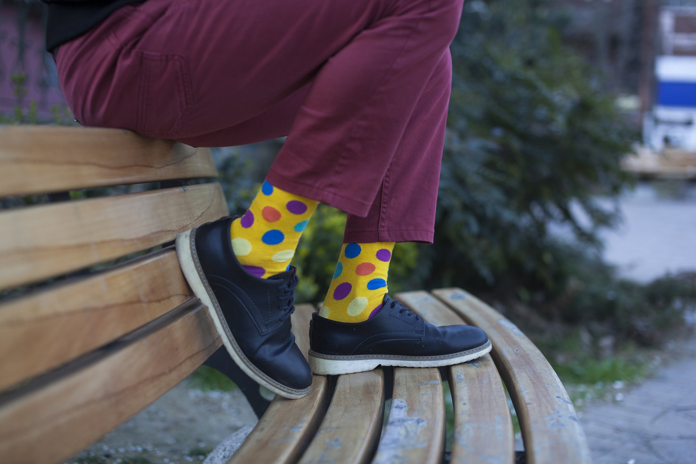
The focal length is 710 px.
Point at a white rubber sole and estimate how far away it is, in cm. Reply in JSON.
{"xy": [376, 361], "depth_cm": 117.3}
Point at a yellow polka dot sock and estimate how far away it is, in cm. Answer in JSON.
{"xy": [270, 230], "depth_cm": 103.5}
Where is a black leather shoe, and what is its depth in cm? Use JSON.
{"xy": [391, 342], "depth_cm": 117.1}
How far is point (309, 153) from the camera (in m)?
0.991
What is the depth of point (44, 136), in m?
0.849
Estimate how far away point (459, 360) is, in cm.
118.5
